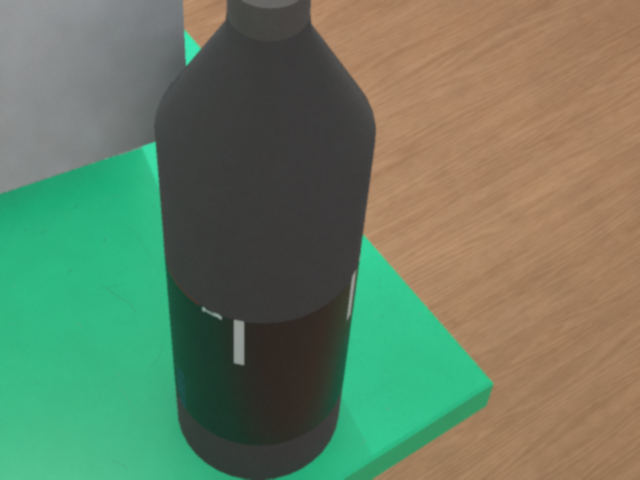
viewer distance to point (39, 453): 67.7 centimeters
depth reading for the bottle seen at (262, 236): 49.7 centimeters
point (24, 153) depth value: 52.9 centimeters
estimated depth of point (26, 345): 71.4 centimeters
farther from viewpoint point (167, 365) vs point (579, 217): point (579, 217)
straight-line distance point (26, 345) to the bottle seen at (262, 236): 26.5 centimeters
point (244, 128) range from camera: 47.1 centimeters
point (603, 419) distance from viewpoint: 160.8 centimeters
